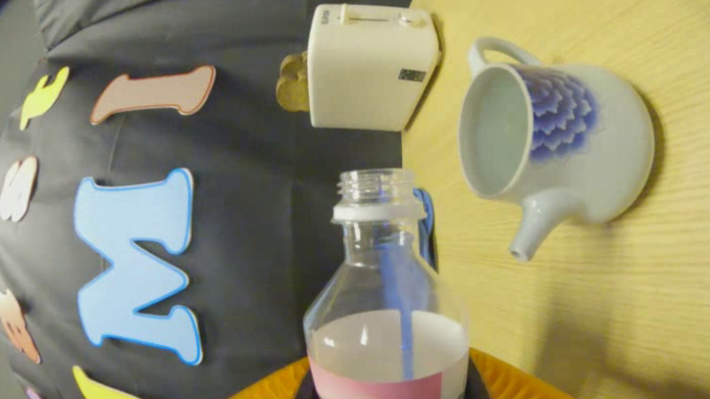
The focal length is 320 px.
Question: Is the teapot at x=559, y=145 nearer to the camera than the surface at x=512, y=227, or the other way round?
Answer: the teapot at x=559, y=145

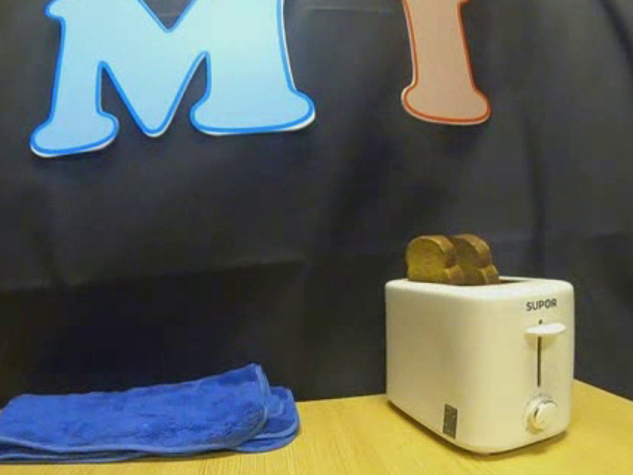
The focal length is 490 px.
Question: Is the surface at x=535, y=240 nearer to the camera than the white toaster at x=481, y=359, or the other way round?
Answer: the white toaster at x=481, y=359

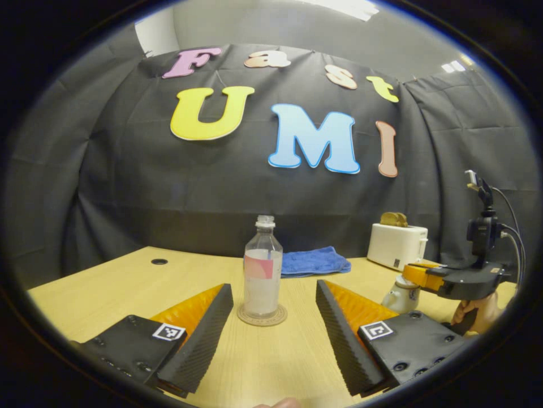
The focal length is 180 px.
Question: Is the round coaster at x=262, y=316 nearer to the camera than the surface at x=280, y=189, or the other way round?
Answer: the round coaster at x=262, y=316

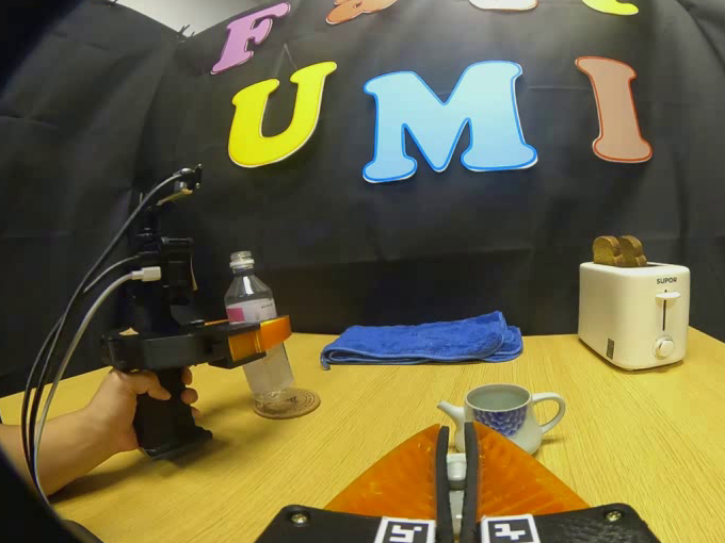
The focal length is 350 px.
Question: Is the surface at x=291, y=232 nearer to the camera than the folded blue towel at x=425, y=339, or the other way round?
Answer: the folded blue towel at x=425, y=339

